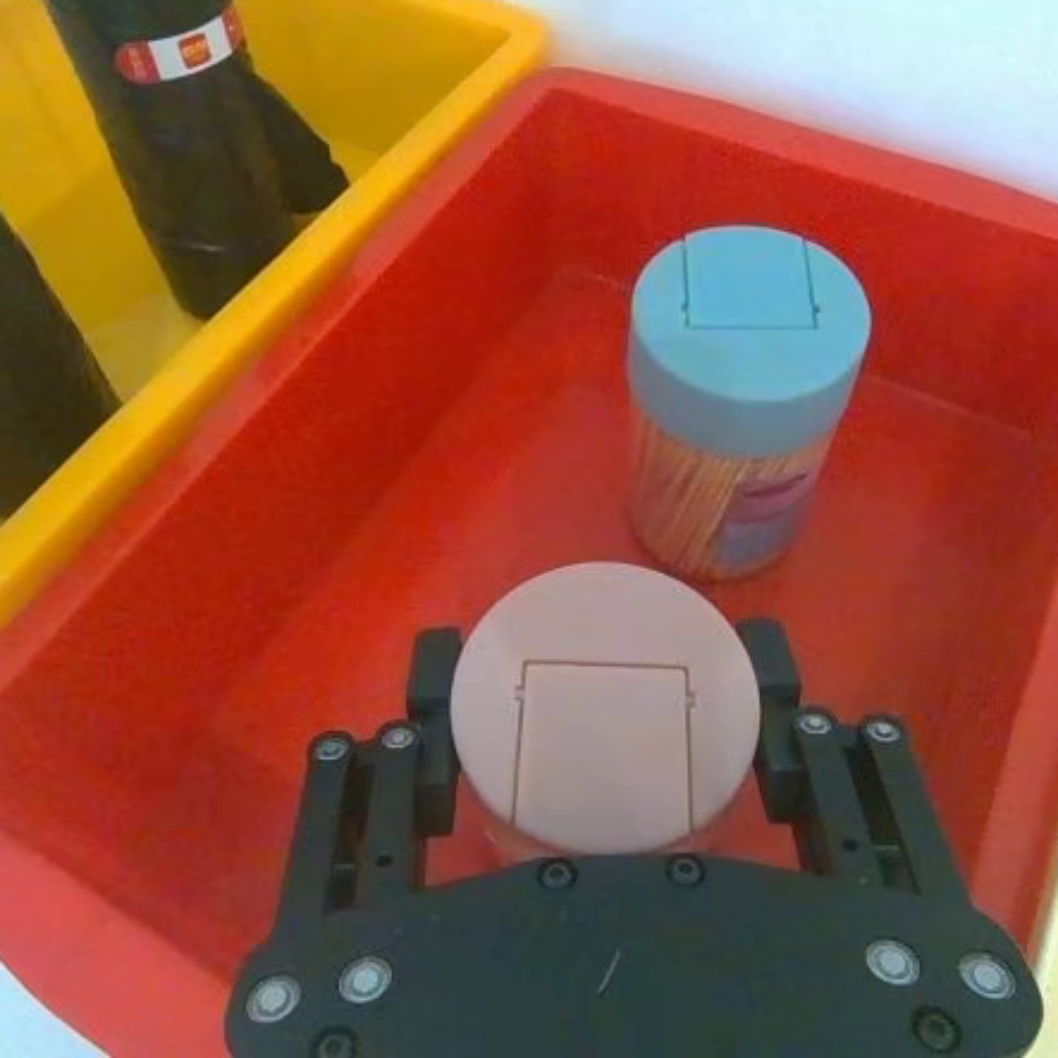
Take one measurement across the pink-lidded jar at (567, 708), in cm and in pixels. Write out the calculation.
Physical span ~ 4.9 cm
Opposite edges: (450, 708), (760, 708)
Apparent span = 760 - 450 = 310 px
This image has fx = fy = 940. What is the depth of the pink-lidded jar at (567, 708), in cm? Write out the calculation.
Distance = focal length * physical span / apparent span = 940 * 4.9 / 310 = 14.9 cm
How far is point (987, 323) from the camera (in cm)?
25.0
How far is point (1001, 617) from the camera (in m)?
0.21
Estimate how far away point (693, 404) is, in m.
0.19
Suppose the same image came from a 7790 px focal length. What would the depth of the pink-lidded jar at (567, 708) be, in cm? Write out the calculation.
Distance = focal length * physical span / apparent span = 7790 * 4.9 / 310 = 123.1 cm
